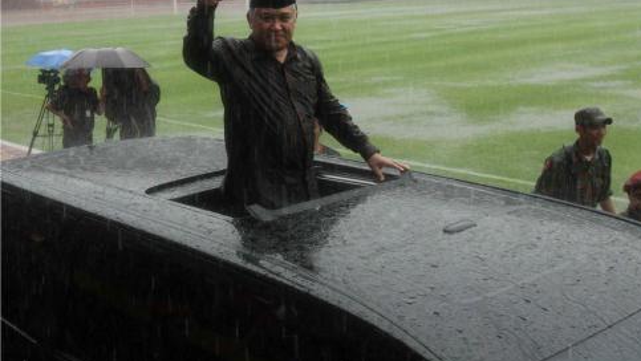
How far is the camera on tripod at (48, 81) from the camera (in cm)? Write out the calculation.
Edges: (37, 80), (60, 80)
Actual size ≈ 23.2 cm
Size in pixels = 60 - 37 = 23 px
Focal length ≈ 880 px
Distance from the camera = focal length * actual size / size in pixels = 880 * 23.2 / 23 = 887.7 cm
